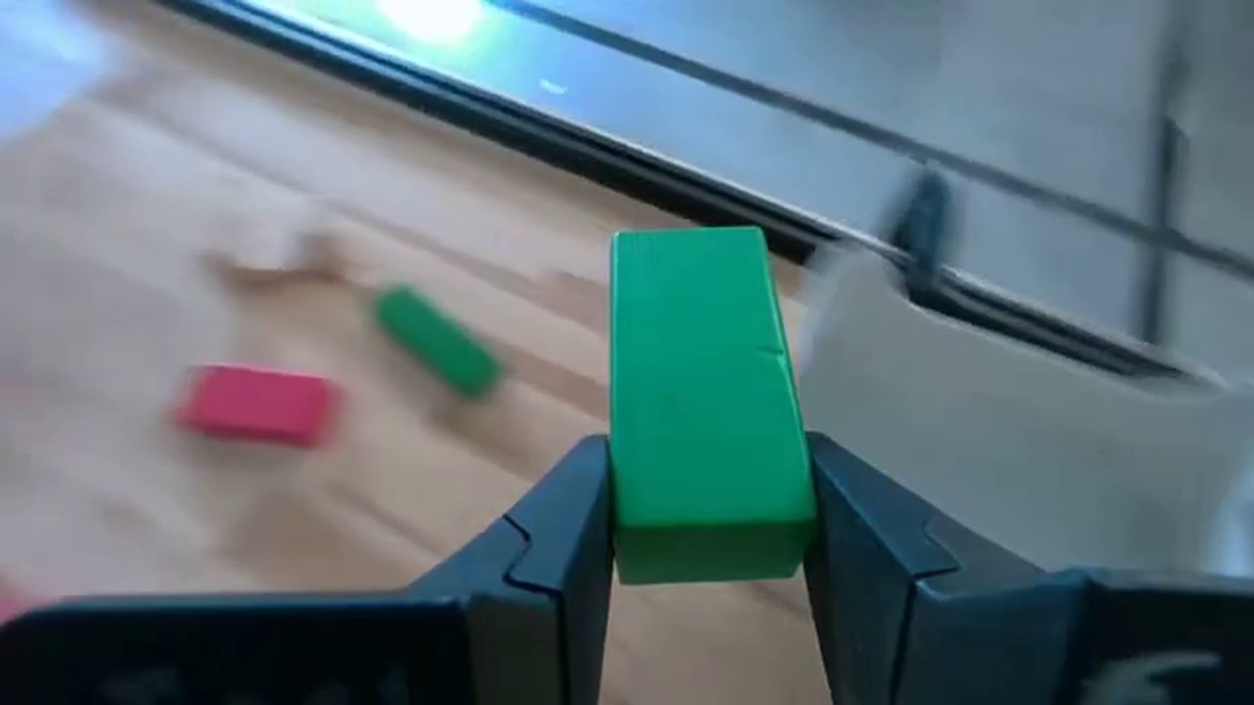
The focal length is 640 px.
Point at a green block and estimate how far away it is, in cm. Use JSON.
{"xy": [708, 437], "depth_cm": 10.0}
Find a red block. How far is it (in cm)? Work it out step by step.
Position in the image: (255, 404)
Edges: (188, 397), (331, 413)
Apparent span = sqrt((331 - 188)^2 + (413 - 397)^2) = 144 px
Actual span ≈ 6.4 cm
Distance from the camera = focal length * actual span / apparent span = 640 * 6.4 / 144 = 28.4 cm
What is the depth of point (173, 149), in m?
0.40
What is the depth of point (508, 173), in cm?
40.2
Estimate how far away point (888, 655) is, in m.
0.07
